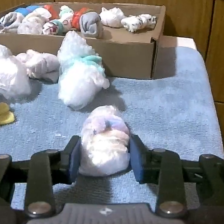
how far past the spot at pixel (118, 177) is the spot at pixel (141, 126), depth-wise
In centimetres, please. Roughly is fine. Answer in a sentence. The extra depth of the spot at pixel (141, 126) over the spot at pixel (118, 177) is 5cm.
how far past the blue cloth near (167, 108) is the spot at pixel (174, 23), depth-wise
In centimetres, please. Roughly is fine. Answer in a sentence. The extra depth of the spot at pixel (174, 23) over the blue cloth near (167, 108) is 20cm.
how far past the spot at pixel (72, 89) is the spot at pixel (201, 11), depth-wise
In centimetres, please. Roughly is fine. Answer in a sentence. The extra depth of the spot at pixel (201, 11) over the spot at pixel (72, 89) is 18cm.
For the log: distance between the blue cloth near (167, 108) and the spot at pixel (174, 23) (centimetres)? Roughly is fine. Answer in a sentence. From the blue cloth near (167, 108) to the spot at pixel (174, 23) it is 27cm.
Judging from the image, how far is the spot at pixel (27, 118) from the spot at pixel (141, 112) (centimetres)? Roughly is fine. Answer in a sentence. The real-world distance between the spot at pixel (27, 118) and the spot at pixel (141, 112) is approximately 10cm.
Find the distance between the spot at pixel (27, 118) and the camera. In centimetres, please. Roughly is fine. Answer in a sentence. From where the picture was taken, the spot at pixel (27, 118) is about 19cm away.
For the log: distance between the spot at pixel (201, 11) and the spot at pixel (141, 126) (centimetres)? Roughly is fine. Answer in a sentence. The spot at pixel (201, 11) and the spot at pixel (141, 126) are 31cm apart.
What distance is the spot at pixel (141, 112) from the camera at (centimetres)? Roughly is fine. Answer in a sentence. The estimated depth of the spot at pixel (141, 112) from the camera is 20cm.
